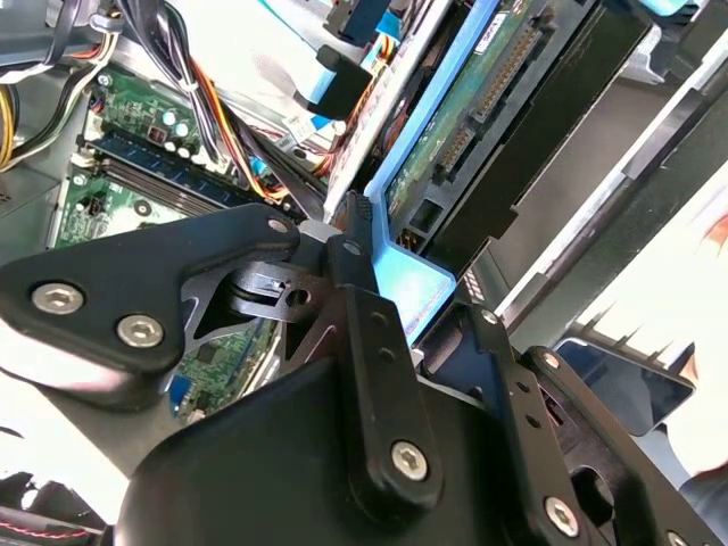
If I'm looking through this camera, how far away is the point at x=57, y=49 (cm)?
Approximately 21 cm.
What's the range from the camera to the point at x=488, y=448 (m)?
Approximately 0.08 m.
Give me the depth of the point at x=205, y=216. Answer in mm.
Approximately 98 mm.
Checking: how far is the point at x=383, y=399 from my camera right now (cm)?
Approximately 7 cm.
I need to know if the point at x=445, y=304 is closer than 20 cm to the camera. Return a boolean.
True
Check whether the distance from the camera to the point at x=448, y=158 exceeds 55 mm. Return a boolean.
True
